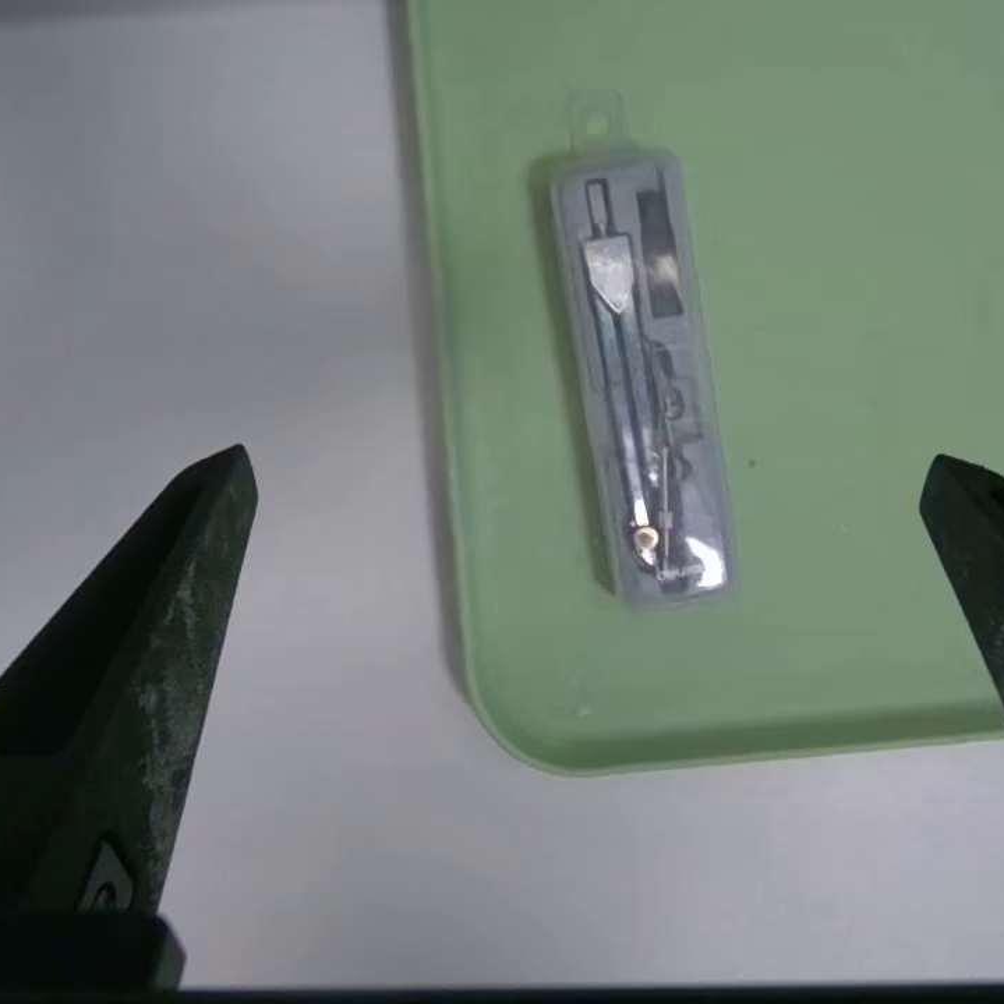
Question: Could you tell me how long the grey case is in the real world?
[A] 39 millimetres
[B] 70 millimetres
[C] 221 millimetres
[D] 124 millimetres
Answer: [D]

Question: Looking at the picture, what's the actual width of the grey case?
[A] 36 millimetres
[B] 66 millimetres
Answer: [A]

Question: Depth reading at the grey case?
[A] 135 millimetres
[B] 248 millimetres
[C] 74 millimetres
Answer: [B]

